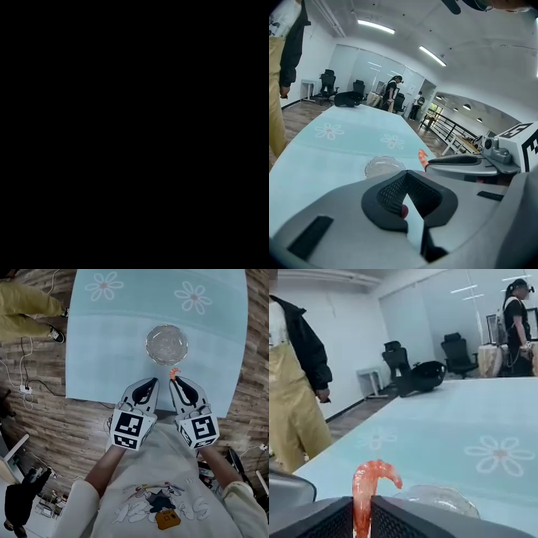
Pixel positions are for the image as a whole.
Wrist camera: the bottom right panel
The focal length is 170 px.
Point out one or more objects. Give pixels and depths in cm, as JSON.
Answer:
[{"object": "plate", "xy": [444, 501], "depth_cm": 26.1}, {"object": "shrimp", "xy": [365, 496], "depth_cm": 10.2}]

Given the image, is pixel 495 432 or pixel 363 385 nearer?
pixel 495 432

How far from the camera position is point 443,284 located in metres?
3.067

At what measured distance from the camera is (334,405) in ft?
9.921

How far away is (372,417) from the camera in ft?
2.367

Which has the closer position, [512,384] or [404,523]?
[404,523]

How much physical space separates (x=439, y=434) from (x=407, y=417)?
0.184 metres

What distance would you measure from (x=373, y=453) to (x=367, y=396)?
3.306 m

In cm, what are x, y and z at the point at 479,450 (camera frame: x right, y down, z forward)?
(18.7, 10.9, 39.1)

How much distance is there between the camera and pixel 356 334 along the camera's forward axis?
3.401 meters

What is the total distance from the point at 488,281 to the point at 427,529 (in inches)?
153.52

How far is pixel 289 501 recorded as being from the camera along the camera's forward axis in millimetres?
87

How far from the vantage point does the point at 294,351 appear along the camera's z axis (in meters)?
0.730

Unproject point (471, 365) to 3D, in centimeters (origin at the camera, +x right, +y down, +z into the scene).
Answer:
(122.5, -67.7, 299.5)

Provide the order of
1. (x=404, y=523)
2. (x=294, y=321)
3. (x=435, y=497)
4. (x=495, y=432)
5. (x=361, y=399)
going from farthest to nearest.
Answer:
(x=361, y=399)
(x=294, y=321)
(x=495, y=432)
(x=435, y=497)
(x=404, y=523)

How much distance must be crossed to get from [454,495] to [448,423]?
0.302m

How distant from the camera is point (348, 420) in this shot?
2.852 m

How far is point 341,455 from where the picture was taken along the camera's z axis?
47.7 centimetres
